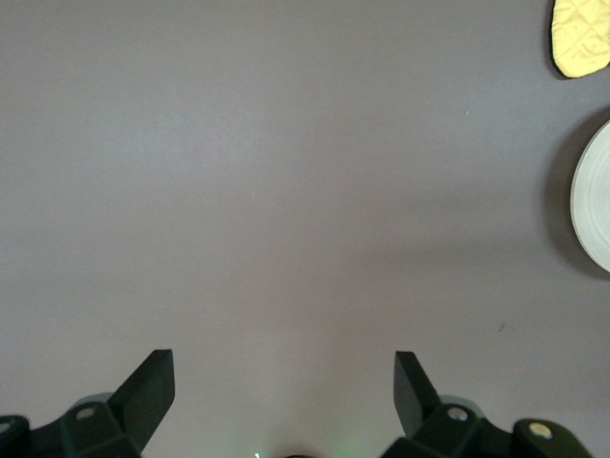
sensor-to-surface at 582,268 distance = 63.3 centimetres.
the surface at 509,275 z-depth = 63.9 centimetres.
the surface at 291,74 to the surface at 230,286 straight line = 36.8 centimetres.
